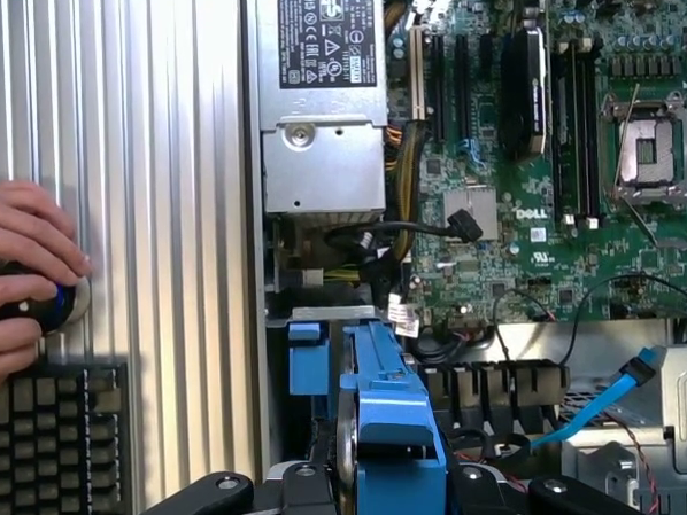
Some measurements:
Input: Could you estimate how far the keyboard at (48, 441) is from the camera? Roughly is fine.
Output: Roughly 36 cm
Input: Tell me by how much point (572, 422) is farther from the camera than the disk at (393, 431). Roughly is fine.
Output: Roughly 16 cm
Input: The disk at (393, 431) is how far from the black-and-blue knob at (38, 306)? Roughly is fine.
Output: Roughly 35 cm
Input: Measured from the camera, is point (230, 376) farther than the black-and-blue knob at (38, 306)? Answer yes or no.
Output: Yes
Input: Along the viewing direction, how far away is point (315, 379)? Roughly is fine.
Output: Roughly 24 cm
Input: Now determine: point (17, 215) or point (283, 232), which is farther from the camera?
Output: Point (17, 215)
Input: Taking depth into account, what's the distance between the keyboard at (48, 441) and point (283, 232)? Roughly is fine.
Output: Roughly 28 cm
